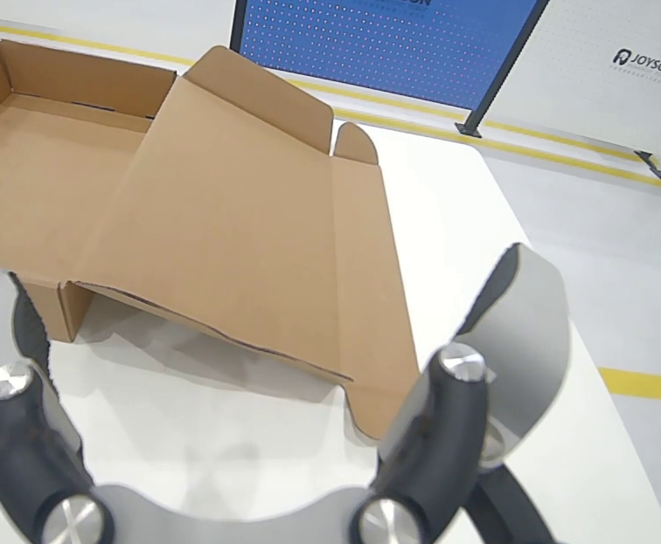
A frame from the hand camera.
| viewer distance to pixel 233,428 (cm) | 27.8 |
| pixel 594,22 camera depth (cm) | 232.2 |
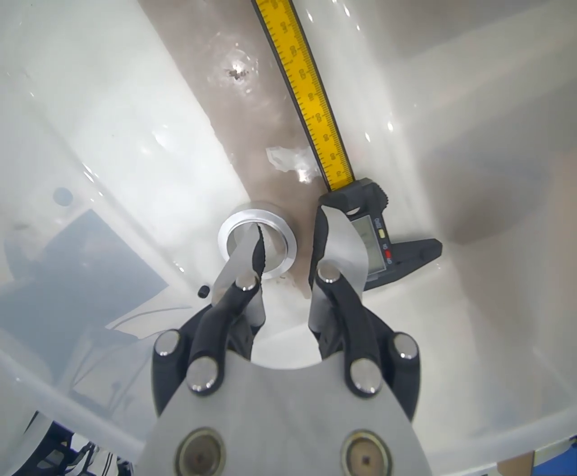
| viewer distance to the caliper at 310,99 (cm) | 10.2 |
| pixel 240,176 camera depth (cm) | 12.7 |
